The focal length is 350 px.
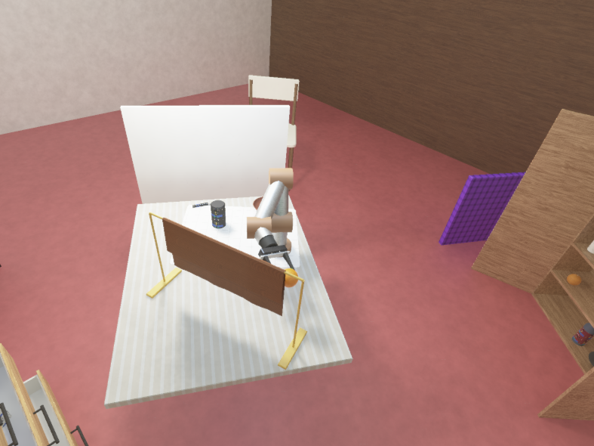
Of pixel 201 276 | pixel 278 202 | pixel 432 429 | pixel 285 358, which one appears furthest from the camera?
pixel 432 429

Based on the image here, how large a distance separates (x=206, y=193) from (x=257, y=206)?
0.370 meters

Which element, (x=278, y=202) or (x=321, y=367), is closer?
(x=321, y=367)

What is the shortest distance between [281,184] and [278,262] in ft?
1.102

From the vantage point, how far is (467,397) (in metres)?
1.821

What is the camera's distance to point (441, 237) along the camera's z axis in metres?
2.742

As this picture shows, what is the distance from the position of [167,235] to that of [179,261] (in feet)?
0.408

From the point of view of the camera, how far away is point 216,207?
5.111 feet

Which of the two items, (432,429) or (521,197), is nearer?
(432,429)

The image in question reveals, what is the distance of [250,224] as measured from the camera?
4.363 feet

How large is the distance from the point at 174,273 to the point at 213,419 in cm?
75.8

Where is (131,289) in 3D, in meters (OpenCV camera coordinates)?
(-0.623, 0.249, 1.322)

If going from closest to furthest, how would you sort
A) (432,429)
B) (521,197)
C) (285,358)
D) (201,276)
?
1. (285,358)
2. (201,276)
3. (432,429)
4. (521,197)

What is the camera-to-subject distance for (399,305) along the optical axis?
7.400 ft

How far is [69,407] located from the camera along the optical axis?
63.56 inches

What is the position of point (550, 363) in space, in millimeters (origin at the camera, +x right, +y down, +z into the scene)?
(1454, 808, 2023)

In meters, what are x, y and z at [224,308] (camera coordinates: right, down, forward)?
(-0.267, 0.312, 1.294)

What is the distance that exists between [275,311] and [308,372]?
2.878 ft

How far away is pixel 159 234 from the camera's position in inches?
61.74

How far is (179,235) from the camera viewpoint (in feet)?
3.692

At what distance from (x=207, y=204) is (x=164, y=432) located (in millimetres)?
1054

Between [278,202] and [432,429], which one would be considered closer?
[278,202]

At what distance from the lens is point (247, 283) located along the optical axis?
3.570 ft
